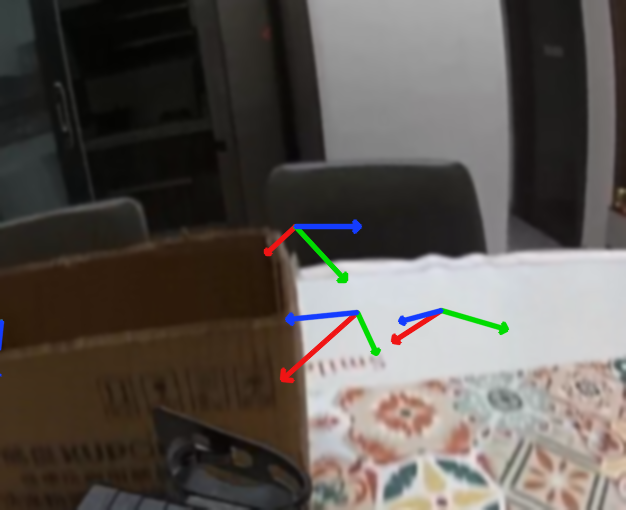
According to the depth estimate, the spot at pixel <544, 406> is 0.39 m from the camera.
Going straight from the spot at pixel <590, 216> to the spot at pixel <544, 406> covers 2.78 m.
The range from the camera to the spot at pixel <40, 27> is 1.31 m.
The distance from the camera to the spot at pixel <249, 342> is 0.21 m.
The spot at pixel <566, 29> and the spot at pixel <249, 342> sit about 3.25 m from each other.
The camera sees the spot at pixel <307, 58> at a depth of 1.38 m.
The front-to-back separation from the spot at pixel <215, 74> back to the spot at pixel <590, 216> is 1.13 m.
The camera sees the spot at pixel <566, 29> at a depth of 2.63 m.
